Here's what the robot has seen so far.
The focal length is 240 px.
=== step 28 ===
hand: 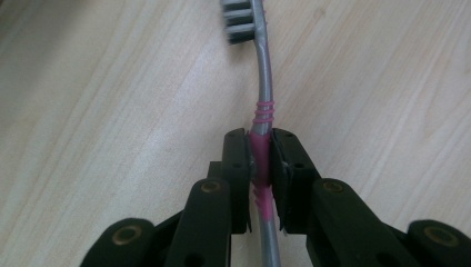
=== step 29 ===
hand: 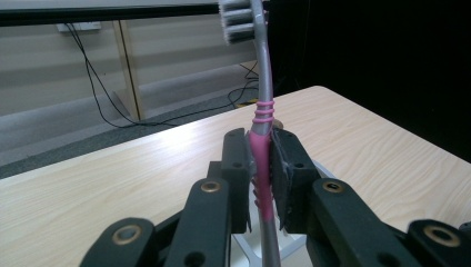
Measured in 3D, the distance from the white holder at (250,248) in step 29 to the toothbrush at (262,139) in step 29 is 11.3 cm.
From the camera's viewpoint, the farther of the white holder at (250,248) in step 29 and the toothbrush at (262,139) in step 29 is the white holder.
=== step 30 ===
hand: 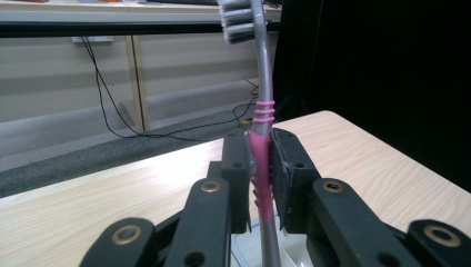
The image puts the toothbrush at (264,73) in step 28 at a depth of 9.9 cm.
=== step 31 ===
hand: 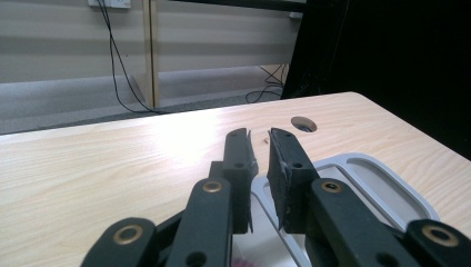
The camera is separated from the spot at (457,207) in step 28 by 13.1 cm.
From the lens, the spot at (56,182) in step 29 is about 34.6 cm away.
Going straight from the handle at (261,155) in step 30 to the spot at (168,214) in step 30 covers 28.7 cm.
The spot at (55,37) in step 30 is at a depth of 76.8 cm.
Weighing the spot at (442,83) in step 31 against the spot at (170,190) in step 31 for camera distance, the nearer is the spot at (170,190) in step 31.
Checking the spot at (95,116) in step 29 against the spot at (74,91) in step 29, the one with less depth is the spot at (74,91) in step 29.
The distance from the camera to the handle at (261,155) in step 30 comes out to 9.8 cm.
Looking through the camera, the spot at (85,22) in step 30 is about 80.0 cm away.
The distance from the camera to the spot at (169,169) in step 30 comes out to 41.5 cm.
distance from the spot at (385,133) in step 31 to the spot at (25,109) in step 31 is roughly 164.1 cm
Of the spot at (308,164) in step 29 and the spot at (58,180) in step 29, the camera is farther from the spot at (58,180) in step 29.
